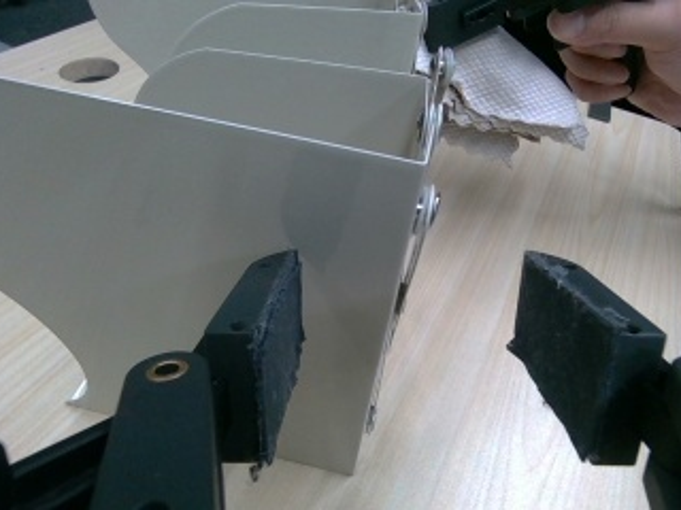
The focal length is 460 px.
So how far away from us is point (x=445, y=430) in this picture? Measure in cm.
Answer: It's 22.1 cm away.
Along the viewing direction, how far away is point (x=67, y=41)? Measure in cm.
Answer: About 47.2 cm.
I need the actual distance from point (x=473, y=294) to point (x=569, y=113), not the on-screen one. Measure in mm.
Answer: About 116 mm apart.
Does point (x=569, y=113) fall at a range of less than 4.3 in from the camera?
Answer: No
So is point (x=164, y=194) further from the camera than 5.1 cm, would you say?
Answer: Yes
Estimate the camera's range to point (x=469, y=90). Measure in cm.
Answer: 23.6 cm or so.
